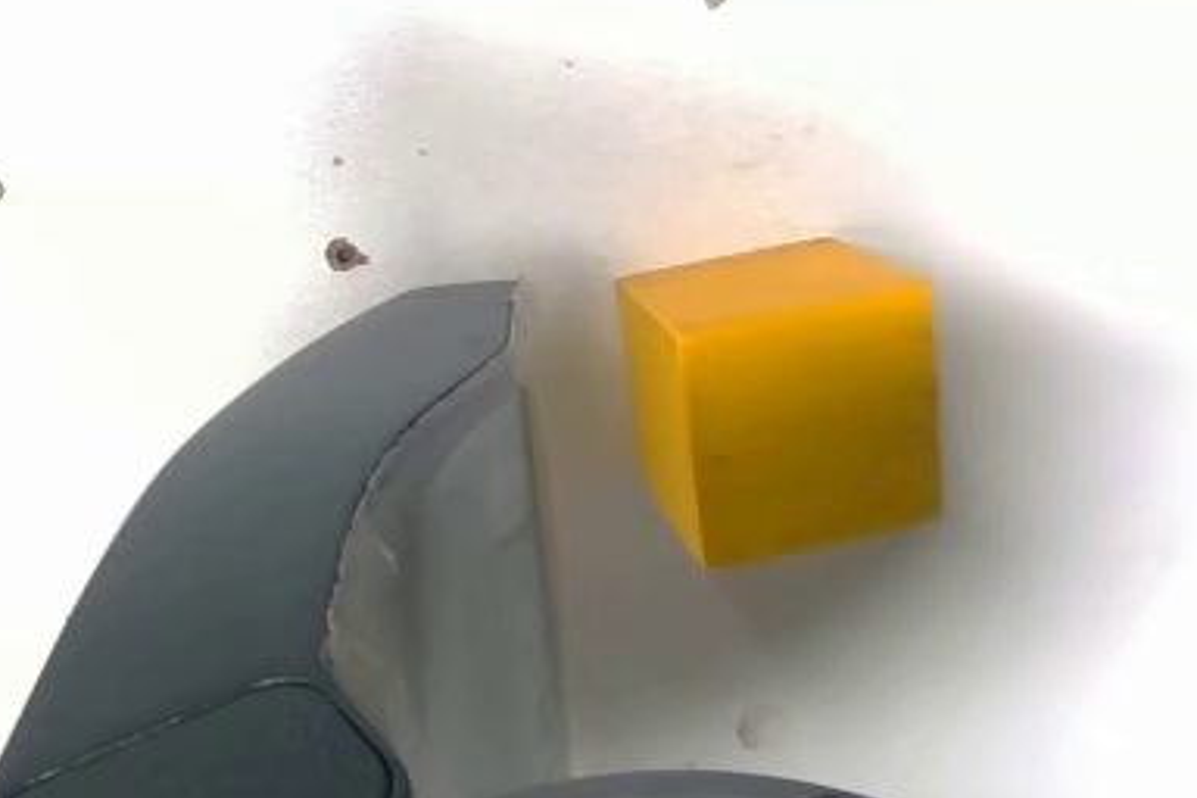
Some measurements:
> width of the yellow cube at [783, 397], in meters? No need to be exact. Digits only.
0.05
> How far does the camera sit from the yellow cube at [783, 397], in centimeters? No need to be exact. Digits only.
19
